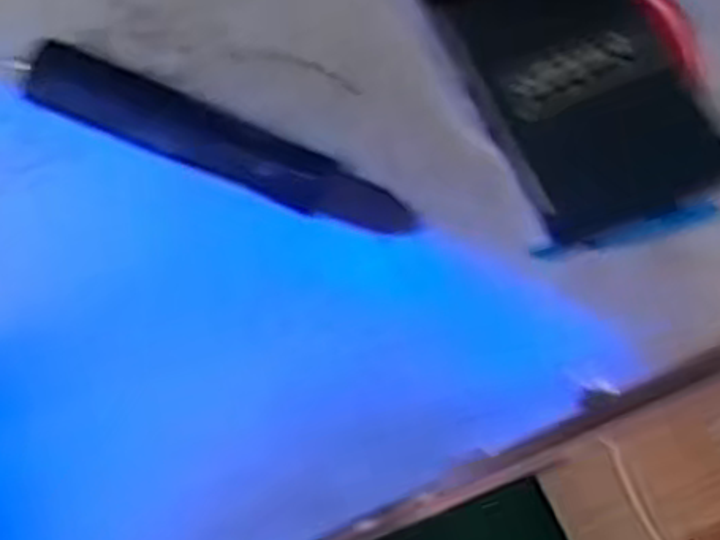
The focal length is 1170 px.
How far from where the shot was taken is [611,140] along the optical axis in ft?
1.555

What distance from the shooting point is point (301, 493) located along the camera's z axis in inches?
17.23

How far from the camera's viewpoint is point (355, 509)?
437mm

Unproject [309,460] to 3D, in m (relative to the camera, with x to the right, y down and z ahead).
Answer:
(-0.019, 0.071, 0.442)

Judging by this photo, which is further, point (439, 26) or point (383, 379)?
point (439, 26)

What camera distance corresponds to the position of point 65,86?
0.473 m

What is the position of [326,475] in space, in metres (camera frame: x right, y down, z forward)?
(-0.013, 0.077, 0.441)

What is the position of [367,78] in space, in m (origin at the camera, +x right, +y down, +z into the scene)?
(0.003, -0.081, 0.494)

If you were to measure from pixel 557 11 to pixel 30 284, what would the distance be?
0.243 metres

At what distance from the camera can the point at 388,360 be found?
45.7 centimetres

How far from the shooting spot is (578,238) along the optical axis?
0.474 meters

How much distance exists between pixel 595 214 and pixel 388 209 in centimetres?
8.2

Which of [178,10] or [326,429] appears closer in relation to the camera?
[326,429]

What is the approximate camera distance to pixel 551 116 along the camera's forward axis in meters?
0.475

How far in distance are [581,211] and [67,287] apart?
0.673 ft

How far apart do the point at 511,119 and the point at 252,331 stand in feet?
0.447

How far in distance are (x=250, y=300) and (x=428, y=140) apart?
0.100 m

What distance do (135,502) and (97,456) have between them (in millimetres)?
23

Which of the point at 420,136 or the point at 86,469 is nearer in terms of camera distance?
the point at 86,469

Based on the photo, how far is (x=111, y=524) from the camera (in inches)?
16.89

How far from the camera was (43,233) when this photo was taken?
0.458m
